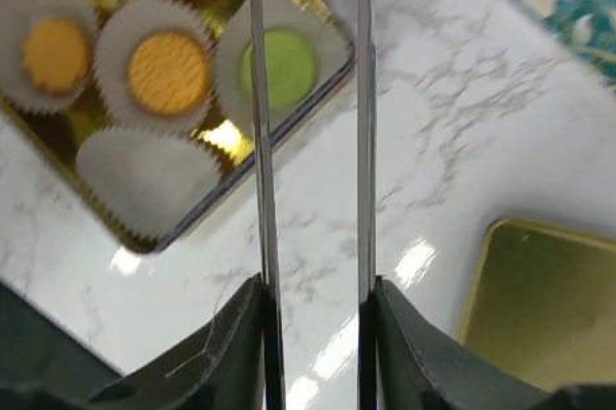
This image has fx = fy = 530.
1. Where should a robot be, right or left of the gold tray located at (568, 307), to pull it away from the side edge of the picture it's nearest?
left
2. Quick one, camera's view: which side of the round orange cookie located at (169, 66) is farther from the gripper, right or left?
left
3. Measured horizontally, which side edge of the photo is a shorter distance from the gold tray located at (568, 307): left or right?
right
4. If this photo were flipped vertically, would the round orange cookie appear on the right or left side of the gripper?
left
